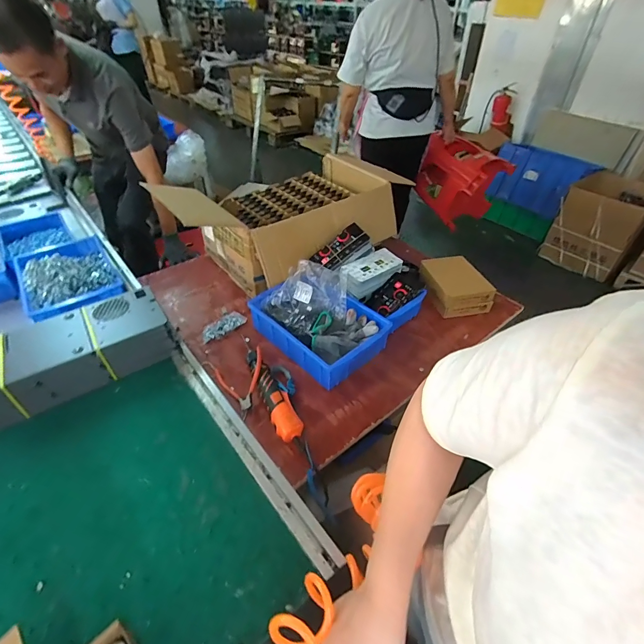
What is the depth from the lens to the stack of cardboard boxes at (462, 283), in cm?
97.3
